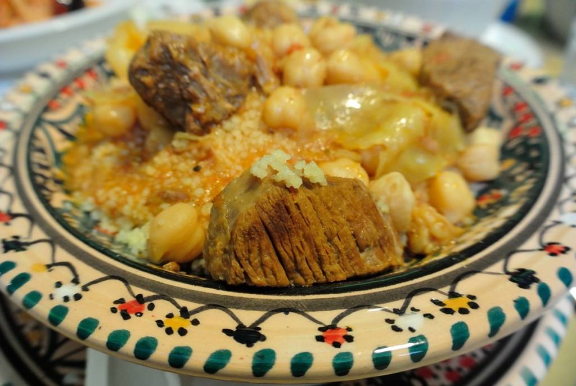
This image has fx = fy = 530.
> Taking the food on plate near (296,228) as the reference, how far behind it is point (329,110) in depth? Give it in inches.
approx. 1.5 inches
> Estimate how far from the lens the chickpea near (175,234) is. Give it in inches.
approx. 5.3 inches
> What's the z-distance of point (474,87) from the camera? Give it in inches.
approx. 6.9 inches
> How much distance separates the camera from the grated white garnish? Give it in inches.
approx. 4.9 inches
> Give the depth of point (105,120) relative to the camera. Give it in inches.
approx. 6.7 inches
